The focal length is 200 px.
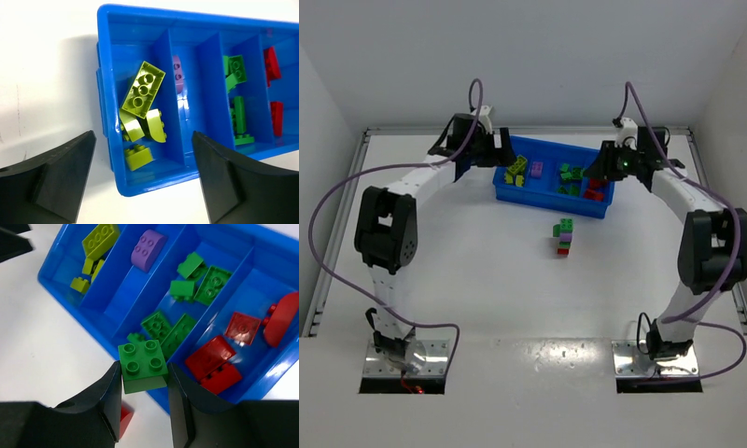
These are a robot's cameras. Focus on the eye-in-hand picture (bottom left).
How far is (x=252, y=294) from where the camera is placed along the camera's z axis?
9.82 inches

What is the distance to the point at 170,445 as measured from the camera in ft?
0.94

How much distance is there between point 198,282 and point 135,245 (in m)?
0.12

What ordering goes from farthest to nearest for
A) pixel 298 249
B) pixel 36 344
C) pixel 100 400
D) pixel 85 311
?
pixel 36 344, pixel 85 311, pixel 298 249, pixel 100 400

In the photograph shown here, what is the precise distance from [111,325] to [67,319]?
5.36 inches

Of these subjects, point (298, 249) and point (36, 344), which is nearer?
point (298, 249)

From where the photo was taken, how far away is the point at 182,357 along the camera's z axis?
0.26 metres

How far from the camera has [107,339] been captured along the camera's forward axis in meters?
0.25

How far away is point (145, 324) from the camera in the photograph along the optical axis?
28.8 centimetres

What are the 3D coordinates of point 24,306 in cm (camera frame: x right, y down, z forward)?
(-29.5, -6.8, 46.9)

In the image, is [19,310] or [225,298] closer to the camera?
[225,298]

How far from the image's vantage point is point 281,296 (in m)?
0.23

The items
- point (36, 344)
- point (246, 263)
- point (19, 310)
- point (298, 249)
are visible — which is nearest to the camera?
point (298, 249)

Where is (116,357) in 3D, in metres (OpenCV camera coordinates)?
(-0.039, 0.025, 0.238)

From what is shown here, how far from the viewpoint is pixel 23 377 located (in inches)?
17.79

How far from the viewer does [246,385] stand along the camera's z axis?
0.21 meters

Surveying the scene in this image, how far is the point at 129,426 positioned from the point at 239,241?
11.78 inches

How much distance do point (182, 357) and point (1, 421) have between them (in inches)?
9.49

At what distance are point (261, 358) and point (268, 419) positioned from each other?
23.7 cm

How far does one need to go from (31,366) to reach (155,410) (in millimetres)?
311

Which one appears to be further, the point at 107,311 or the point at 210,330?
the point at 107,311

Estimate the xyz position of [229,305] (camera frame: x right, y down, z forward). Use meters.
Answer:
(0.104, -0.040, 0.259)

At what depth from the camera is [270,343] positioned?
0.692 feet
